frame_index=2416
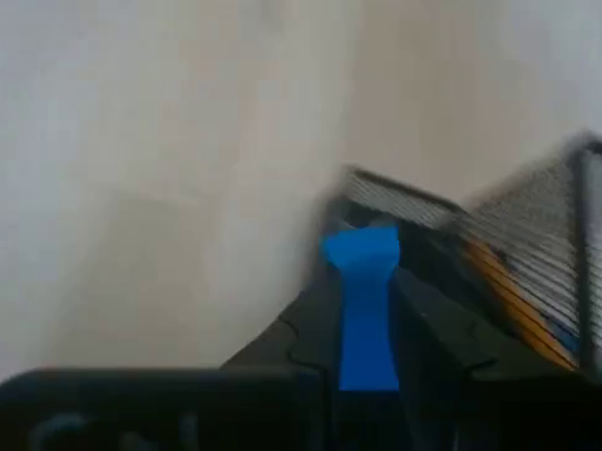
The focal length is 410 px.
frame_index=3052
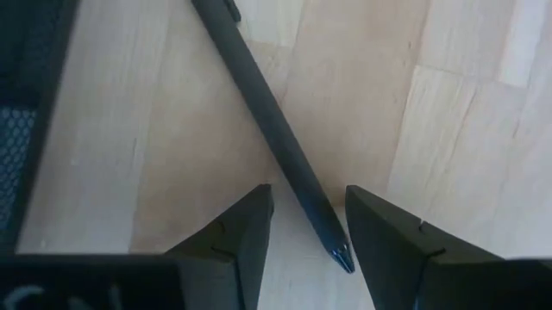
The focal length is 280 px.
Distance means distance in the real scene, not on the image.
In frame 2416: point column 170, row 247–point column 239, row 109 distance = 7.6 centimeters.
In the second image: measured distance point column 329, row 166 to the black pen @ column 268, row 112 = 2.8 centimeters.
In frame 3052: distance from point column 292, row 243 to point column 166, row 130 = 5.8 centimeters.
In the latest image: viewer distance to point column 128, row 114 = 9.0 centimeters.
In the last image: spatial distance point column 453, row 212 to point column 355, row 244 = 3.7 centimeters.
